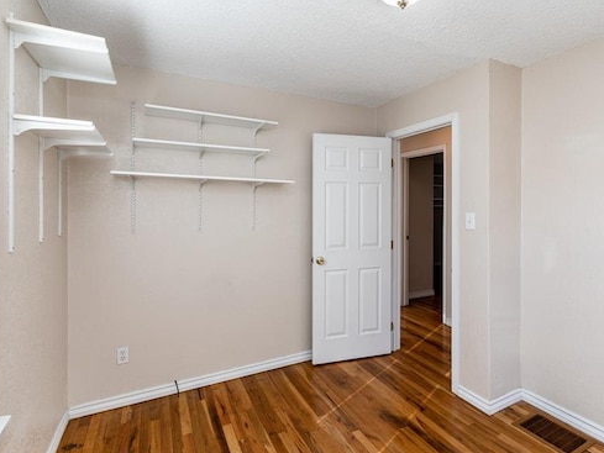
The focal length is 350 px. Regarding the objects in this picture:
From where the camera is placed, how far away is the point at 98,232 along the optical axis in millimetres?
2486

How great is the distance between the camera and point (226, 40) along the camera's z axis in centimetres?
221

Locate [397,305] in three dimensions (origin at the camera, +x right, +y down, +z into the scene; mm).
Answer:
(948, 782, 3380)

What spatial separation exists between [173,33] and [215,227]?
4.40 feet

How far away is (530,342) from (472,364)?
0.44m

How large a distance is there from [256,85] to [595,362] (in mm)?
3089

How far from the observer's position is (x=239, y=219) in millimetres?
2917

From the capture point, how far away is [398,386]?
2647mm

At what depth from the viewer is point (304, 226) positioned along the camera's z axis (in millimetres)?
3183

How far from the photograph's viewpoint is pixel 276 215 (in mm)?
3070

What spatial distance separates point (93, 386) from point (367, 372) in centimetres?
203

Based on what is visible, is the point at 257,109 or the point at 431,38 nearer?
the point at 431,38

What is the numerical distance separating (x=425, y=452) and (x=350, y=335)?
1.32 metres

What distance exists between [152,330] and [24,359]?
1.09 metres

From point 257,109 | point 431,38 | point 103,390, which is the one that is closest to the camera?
point 431,38

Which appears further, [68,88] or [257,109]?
[257,109]

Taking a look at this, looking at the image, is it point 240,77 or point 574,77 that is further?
point 240,77

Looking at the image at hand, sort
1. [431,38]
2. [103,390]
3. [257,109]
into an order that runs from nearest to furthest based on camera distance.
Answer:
[431,38] < [103,390] < [257,109]

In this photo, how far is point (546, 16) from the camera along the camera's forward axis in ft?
5.92

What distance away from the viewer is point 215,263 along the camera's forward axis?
284 cm

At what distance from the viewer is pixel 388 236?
3.26m

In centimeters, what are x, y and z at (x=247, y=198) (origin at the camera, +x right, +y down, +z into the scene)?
(-44, -23, 295)

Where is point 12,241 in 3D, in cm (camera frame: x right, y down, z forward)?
(-111, 6, 144)
